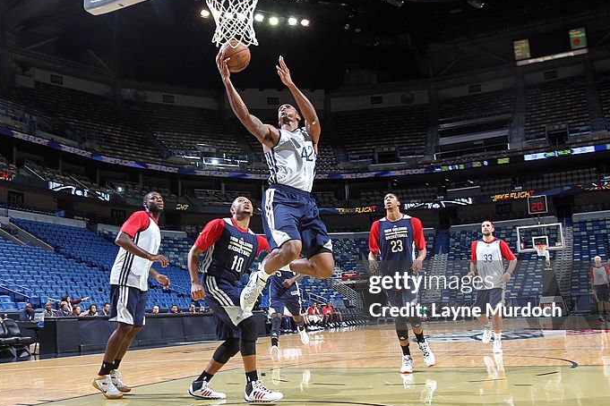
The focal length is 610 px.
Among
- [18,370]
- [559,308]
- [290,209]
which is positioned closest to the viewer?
[290,209]

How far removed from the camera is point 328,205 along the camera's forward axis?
35696mm

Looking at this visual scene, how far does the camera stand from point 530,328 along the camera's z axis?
1539cm

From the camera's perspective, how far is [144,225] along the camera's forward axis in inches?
226

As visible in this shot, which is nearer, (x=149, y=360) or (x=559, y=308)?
(x=149, y=360)

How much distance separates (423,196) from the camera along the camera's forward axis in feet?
119

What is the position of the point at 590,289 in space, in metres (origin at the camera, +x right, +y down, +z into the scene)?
(7.59, 2.30, 16.92)

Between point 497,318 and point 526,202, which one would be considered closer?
point 497,318

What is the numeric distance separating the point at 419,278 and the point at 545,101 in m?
29.7

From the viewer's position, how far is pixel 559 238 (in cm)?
2931

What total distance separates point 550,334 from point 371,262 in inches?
274

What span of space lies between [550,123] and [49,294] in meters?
26.8

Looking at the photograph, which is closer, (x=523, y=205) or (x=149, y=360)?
(x=149, y=360)

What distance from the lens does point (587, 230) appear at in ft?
102

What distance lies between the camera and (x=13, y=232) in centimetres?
2381

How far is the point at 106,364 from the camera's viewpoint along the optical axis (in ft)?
18.5

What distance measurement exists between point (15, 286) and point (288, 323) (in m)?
8.93

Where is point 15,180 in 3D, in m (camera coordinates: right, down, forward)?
(-11.98, -0.95, 24.68)

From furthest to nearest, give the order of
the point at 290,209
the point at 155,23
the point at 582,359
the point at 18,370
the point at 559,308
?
the point at 155,23 → the point at 559,308 → the point at 18,370 → the point at 582,359 → the point at 290,209

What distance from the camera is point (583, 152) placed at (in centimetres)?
3084

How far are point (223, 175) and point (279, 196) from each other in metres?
27.2

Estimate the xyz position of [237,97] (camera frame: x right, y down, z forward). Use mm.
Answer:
(-552, -861, 4978)

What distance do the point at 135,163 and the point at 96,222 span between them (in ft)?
11.6
